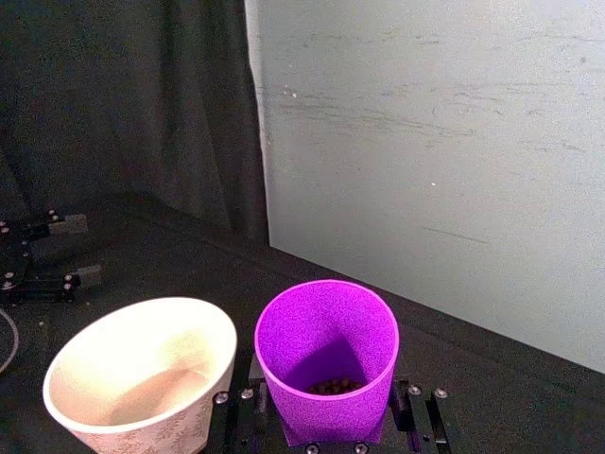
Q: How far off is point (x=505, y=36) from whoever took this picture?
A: Roughly 536 millimetres from the viewpoint.
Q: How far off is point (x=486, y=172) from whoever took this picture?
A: Roughly 617 millimetres from the viewpoint.
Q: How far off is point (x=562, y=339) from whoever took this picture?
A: Roughly 638 millimetres from the viewpoint.
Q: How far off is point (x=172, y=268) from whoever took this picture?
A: Roughly 529 millimetres from the viewpoint.
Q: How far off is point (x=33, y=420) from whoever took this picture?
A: Roughly 313 millimetres from the viewpoint.
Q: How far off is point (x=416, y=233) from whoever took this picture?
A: Roughly 738 millimetres from the viewpoint.
